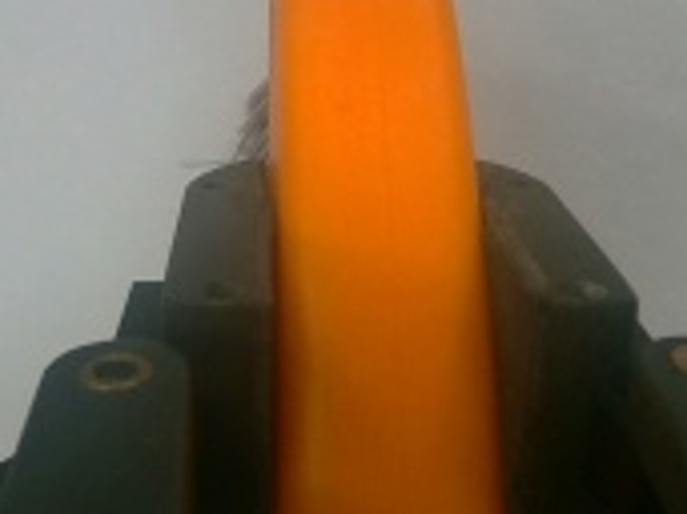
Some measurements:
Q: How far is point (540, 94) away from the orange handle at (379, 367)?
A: 97mm
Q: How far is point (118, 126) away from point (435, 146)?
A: 112mm
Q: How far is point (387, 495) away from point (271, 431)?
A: 12mm
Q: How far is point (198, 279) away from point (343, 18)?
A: 29mm
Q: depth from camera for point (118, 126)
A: 179mm
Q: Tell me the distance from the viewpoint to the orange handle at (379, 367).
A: 81mm
